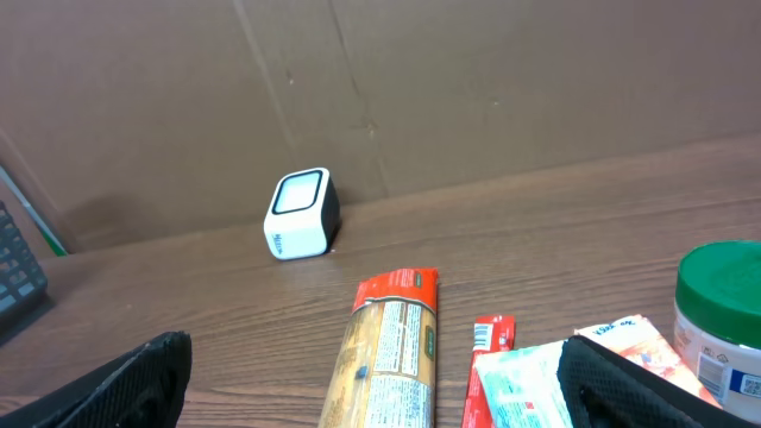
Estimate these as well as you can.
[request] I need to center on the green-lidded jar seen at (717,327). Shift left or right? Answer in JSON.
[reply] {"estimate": "right"}
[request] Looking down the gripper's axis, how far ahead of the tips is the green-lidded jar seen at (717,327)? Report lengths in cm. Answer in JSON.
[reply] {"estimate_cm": 8.7}
